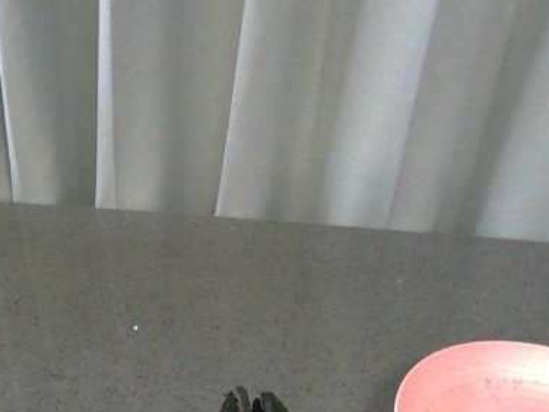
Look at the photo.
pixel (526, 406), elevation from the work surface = 0 cm
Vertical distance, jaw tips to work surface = 24 cm
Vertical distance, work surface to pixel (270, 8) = 25 cm
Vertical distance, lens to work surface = 31 cm
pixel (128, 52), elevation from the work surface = 20 cm
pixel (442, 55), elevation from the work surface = 21 cm
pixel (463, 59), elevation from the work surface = 20 cm
